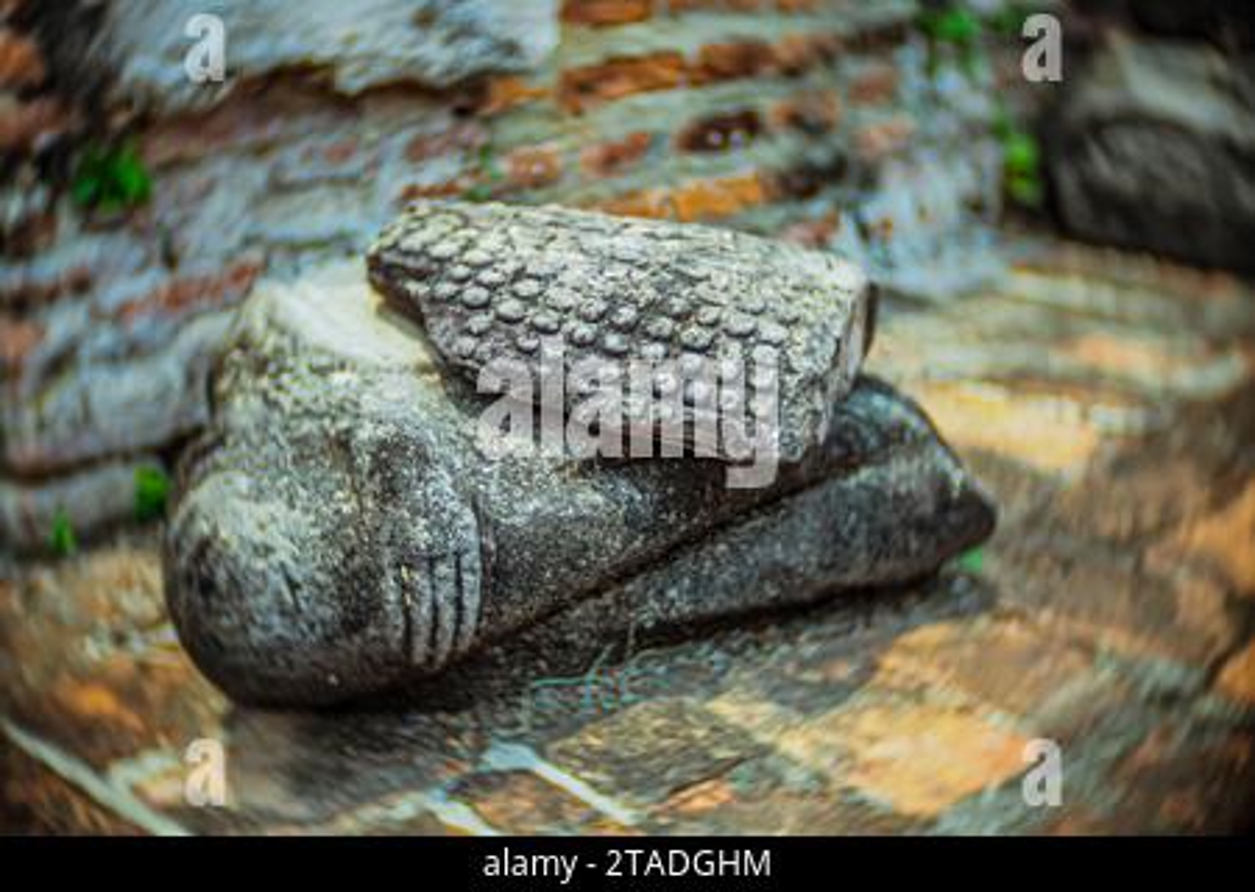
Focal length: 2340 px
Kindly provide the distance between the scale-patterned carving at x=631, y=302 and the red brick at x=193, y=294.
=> 0.48 m
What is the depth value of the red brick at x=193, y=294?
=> 2.26 m
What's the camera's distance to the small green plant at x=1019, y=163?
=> 2.66 m
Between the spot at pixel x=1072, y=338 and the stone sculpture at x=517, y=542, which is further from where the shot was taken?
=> the spot at pixel x=1072, y=338
